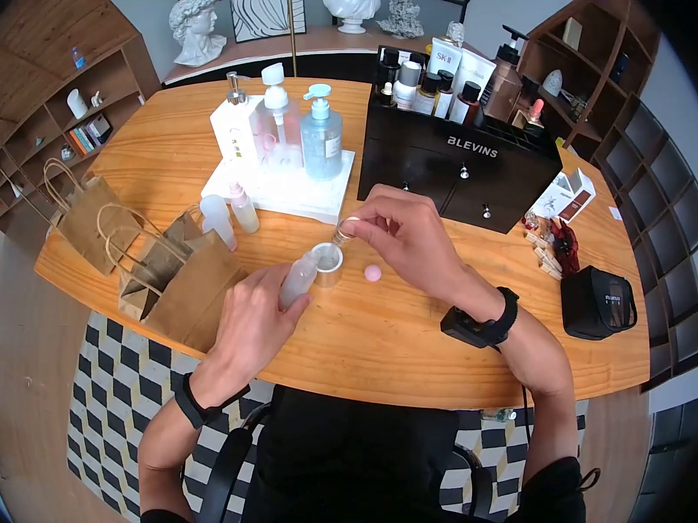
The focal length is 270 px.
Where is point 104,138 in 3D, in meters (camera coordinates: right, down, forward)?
(-1.769, -0.928, 1.167)

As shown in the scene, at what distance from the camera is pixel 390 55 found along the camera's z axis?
0.981 feet

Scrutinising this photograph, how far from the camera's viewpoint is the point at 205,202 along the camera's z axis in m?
0.344

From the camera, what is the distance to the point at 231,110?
0.342 meters

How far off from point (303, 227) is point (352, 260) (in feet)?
0.314

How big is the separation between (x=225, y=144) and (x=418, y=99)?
0.318m

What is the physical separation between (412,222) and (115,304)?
46.9cm

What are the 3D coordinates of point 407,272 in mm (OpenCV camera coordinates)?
(56, 11, 251)

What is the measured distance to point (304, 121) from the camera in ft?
1.215

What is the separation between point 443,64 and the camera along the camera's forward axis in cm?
27.6

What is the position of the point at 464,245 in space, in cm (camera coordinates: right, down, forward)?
(19.7, -2.7, 42.6)

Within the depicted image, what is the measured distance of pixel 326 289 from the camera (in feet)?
1.243

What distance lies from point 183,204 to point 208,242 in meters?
0.279

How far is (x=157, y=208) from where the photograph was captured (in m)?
0.421

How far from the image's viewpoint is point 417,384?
328 mm

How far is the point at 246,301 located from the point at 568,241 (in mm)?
585

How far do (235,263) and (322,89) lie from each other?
26.5 cm

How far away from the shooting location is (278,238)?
41.0 cm
